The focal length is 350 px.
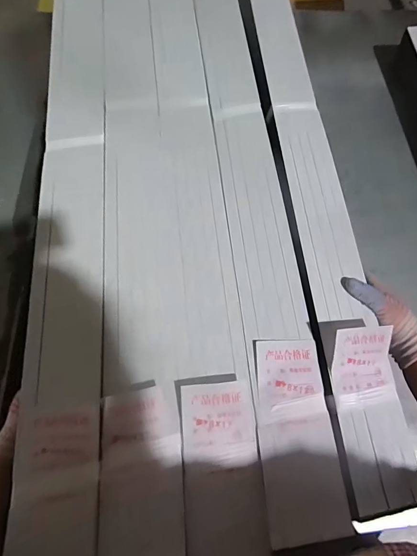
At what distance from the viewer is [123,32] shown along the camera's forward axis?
24.63 inches

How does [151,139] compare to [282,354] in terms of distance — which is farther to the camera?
[151,139]

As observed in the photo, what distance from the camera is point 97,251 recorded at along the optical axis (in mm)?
496

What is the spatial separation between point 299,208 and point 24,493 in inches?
18.03

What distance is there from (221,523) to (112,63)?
68.0 centimetres

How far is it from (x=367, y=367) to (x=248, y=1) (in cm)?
70.0

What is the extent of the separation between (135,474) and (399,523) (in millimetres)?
436

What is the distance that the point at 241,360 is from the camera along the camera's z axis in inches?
17.43

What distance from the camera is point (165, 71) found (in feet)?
1.976

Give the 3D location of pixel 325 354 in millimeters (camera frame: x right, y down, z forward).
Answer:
(148, 94, 438)

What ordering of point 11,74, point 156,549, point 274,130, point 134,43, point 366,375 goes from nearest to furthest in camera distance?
point 156,549
point 366,375
point 274,130
point 134,43
point 11,74

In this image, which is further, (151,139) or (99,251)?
(151,139)

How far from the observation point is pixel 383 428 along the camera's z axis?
1.362 feet

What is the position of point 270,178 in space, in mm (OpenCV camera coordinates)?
(96, -156, 524)

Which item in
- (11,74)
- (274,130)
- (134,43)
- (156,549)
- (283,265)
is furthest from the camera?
(11,74)

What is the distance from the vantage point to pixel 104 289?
478 millimetres

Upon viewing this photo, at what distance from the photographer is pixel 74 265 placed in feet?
1.601

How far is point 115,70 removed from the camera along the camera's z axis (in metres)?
0.597

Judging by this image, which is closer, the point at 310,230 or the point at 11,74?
the point at 310,230

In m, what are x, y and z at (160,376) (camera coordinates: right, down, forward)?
(-0.054, 0.114, 0.441)

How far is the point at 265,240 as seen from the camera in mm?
495

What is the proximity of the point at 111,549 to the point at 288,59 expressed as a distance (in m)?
0.729

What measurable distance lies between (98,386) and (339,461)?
28.4 centimetres
